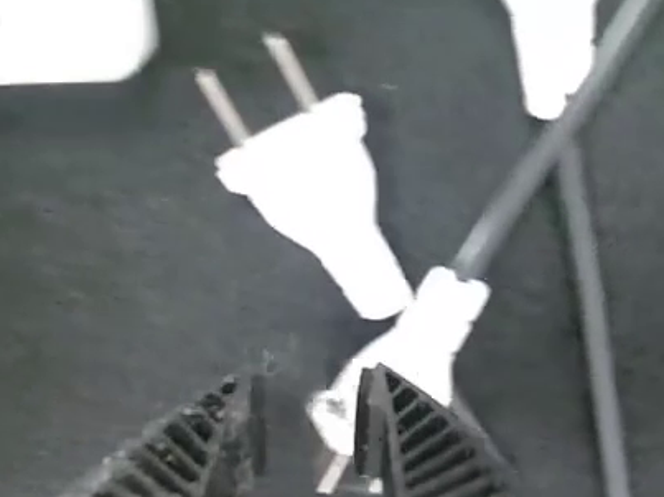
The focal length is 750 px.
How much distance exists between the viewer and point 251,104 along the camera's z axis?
0.429 feet

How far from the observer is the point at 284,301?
146mm

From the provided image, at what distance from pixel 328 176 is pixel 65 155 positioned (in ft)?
0.156

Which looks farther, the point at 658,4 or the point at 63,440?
the point at 63,440

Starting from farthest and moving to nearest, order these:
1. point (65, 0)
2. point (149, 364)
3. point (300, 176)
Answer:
point (149, 364) > point (300, 176) > point (65, 0)

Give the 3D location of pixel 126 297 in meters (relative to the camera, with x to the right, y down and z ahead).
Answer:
(-0.040, 0.010, 0.146)

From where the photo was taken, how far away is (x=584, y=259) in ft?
0.460

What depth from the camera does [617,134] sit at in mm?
132

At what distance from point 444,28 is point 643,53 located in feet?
0.108

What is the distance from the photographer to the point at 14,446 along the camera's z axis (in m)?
0.161

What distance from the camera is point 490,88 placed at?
129 millimetres

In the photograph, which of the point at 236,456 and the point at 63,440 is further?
the point at 63,440

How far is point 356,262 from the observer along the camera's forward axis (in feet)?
0.458

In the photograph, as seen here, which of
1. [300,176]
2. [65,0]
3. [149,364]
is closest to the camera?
[65,0]

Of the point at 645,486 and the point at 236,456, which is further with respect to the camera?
the point at 645,486

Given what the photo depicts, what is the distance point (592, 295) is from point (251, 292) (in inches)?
2.56

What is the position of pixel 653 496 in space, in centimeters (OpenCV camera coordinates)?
(7.0, 5.4, 16.3)

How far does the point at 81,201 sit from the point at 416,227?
62 millimetres

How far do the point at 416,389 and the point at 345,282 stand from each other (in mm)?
30

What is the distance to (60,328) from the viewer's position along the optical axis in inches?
5.87

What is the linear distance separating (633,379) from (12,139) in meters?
0.127

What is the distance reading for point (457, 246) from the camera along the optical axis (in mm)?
140

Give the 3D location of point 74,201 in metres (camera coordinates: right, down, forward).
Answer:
(-0.048, -0.009, 0.138)
